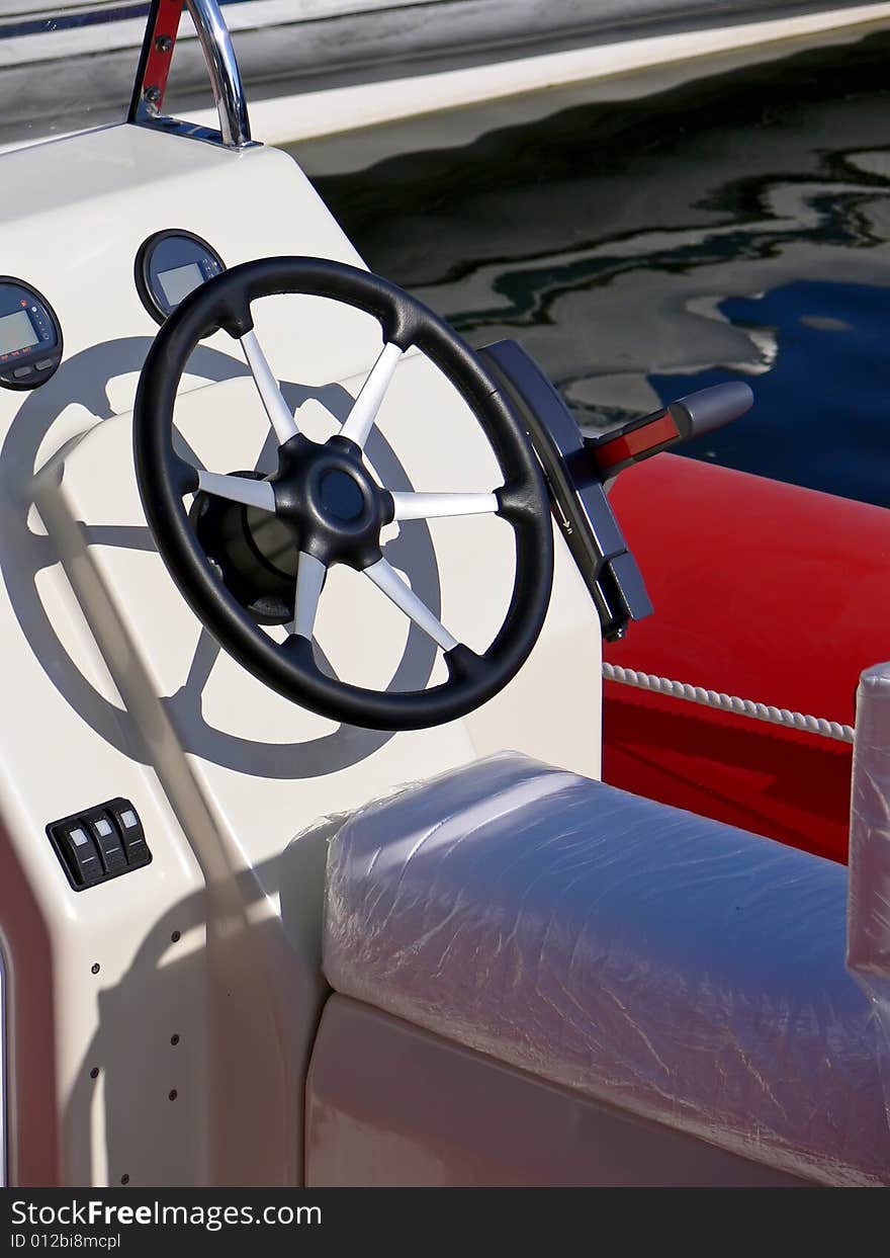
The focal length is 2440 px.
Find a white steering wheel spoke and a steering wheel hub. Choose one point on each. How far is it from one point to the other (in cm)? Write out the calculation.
White steering wheel spoke: at (269, 389), depth ≈ 165.8 cm
Steering wheel hub: at (331, 501), depth ≈ 163.7 cm
Gap in the image plane ≈ 8.8 cm
Depth gap = 165.8 - 163.7 = 2.1 cm
Straight-line distance = √(gap in the image plane² + depth gap²) = √(8.8² + 2.1²) = 9.0 cm
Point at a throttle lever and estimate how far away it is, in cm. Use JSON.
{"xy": [669, 426], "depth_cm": 181.2}
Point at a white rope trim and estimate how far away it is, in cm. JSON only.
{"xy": [728, 702], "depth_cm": 218.5}
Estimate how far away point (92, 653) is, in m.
1.675
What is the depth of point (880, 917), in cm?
131.8
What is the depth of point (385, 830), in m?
1.631
